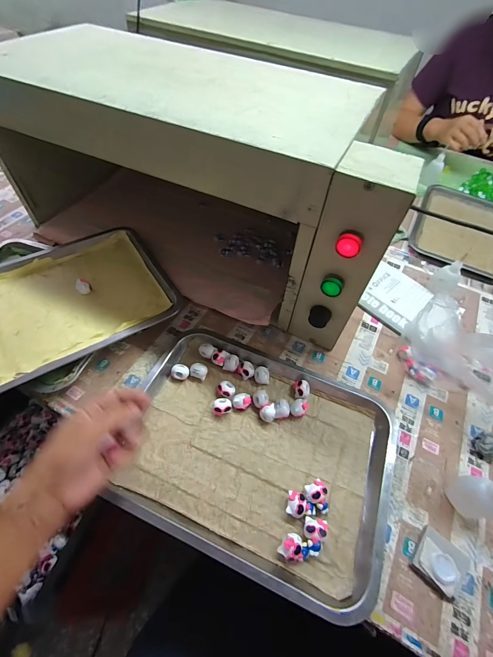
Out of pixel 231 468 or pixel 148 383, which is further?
pixel 148 383

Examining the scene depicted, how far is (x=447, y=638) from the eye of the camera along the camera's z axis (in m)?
0.312

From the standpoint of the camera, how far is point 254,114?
14.71 inches

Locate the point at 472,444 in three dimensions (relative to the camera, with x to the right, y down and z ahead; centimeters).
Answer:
(31.5, 16.2, 42.7)

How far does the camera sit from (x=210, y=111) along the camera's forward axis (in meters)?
0.369

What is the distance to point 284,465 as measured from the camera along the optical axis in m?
0.403

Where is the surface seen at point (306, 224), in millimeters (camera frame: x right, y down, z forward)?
(71, -123, 361)

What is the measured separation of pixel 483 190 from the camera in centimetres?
77.7

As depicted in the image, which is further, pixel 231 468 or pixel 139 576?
pixel 139 576

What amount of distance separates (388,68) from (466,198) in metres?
0.431

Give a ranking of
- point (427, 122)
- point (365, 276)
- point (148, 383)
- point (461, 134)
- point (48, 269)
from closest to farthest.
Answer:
1. point (365, 276)
2. point (148, 383)
3. point (48, 269)
4. point (461, 134)
5. point (427, 122)

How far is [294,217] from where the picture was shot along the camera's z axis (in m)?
0.362

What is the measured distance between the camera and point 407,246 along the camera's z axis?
67.4 centimetres

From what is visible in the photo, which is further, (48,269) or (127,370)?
(48,269)

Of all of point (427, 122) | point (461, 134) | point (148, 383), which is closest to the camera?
point (148, 383)

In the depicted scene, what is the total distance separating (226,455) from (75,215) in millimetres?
589

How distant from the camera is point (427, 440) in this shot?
434mm

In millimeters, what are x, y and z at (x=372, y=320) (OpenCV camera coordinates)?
(230, -15, 559)

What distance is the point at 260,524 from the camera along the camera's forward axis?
36.0cm

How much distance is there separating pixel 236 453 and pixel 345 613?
7.47 inches

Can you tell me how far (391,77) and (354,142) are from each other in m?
0.291

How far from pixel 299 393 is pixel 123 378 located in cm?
26.2

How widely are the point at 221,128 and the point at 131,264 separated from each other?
303 millimetres
